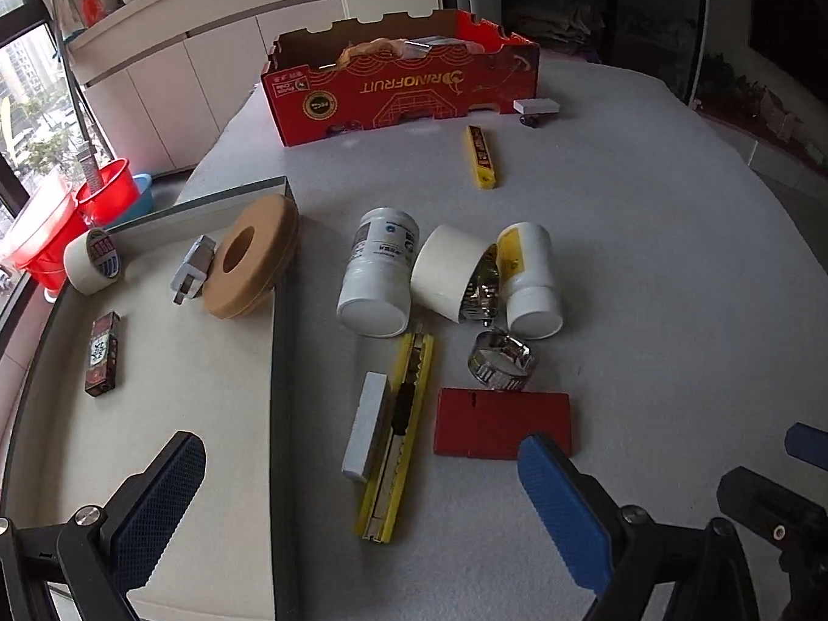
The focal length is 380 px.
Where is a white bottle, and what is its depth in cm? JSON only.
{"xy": [380, 279], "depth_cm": 18.9}
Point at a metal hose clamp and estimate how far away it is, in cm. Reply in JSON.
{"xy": [501, 361], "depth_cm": 17.4}
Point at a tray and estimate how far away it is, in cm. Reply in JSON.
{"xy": [282, 400], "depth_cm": 17.6}
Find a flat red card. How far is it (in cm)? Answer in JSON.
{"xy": [501, 422], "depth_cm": 16.4}
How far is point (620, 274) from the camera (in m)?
0.21
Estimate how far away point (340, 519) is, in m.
0.16
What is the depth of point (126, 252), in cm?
28.9
